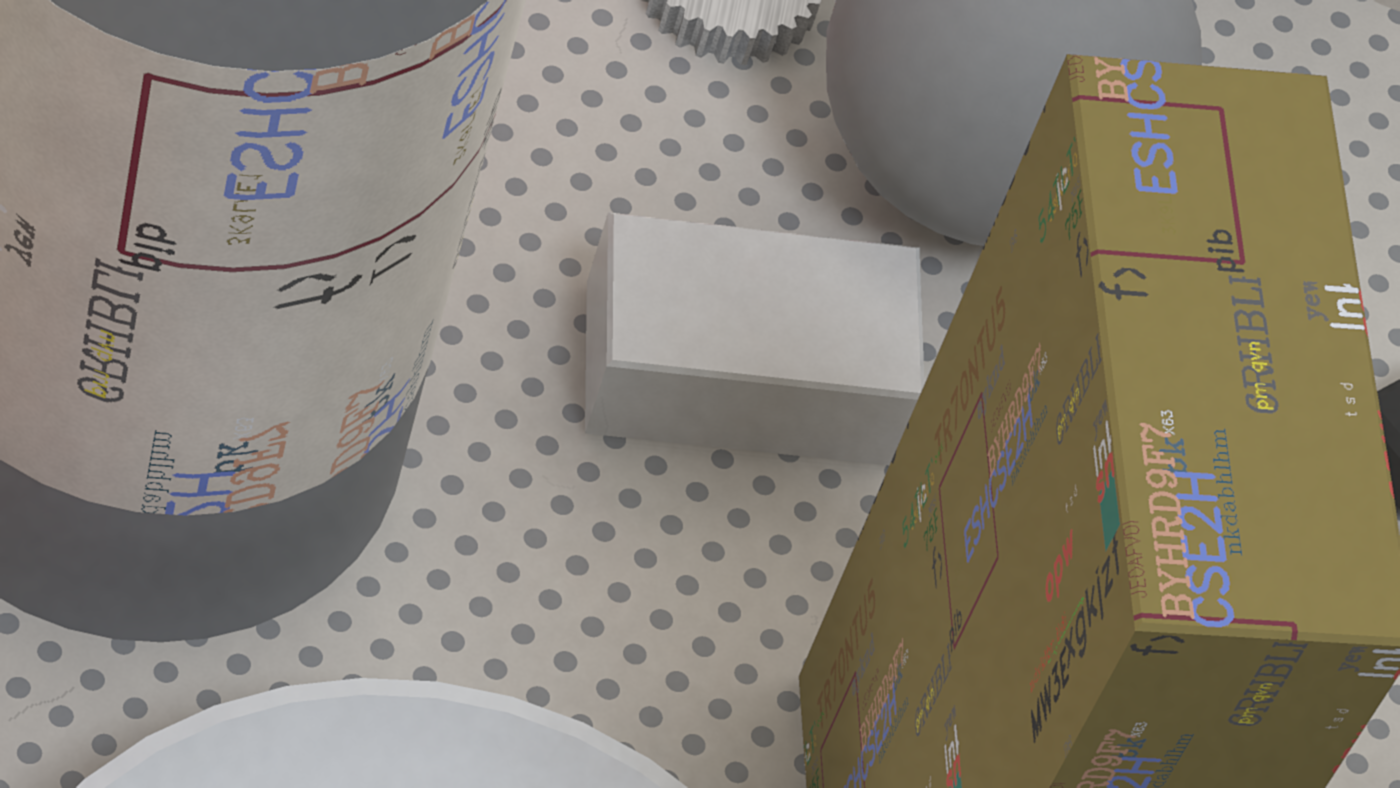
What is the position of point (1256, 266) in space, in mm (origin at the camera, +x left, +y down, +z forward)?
(-74, -17, 594)

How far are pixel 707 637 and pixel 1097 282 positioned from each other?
0.180m

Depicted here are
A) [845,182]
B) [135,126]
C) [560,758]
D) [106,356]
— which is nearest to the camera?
[135,126]

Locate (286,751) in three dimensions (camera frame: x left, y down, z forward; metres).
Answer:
(0.065, 0.056, 0.701)

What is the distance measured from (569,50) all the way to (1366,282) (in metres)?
0.153

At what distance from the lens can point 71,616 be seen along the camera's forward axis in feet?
2.378

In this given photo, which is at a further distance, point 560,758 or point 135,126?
point 560,758

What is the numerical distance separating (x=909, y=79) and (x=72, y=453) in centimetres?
16.6

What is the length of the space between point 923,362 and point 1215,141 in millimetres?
165

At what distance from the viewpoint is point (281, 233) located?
25.08 inches

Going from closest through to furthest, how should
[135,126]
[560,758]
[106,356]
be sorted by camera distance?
[135,126], [106,356], [560,758]

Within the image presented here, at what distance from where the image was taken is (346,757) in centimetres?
70.4

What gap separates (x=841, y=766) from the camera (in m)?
0.714

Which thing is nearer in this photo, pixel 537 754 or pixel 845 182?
pixel 537 754

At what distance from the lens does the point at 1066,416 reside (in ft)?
1.959

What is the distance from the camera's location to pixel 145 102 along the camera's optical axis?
611 millimetres

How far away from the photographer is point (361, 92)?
61.4cm

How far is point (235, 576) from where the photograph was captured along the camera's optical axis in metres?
0.718

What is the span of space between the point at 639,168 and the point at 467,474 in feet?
0.247

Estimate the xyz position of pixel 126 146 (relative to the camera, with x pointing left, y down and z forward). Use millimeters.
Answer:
(80, -34, 620)

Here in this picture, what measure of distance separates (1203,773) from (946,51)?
0.202m

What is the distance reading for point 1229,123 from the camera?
607mm

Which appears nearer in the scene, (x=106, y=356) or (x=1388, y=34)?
(x=106, y=356)
